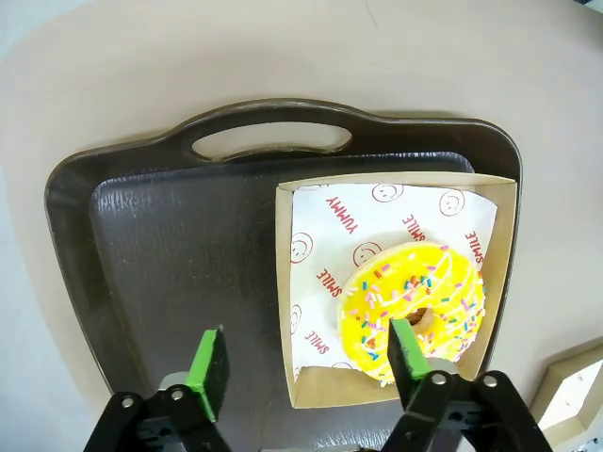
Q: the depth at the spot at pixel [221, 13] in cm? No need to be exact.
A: 17 cm
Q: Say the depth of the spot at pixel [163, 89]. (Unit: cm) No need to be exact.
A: 18 cm
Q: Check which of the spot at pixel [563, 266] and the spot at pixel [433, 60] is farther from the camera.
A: The spot at pixel [563, 266]
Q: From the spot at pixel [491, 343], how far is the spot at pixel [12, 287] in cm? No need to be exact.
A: 39 cm
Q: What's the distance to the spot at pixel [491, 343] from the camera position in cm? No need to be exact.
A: 20 cm
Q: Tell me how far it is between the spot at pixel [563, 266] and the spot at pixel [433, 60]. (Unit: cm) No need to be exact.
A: 19 cm
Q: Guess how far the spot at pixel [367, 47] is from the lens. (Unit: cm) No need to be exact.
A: 17 cm
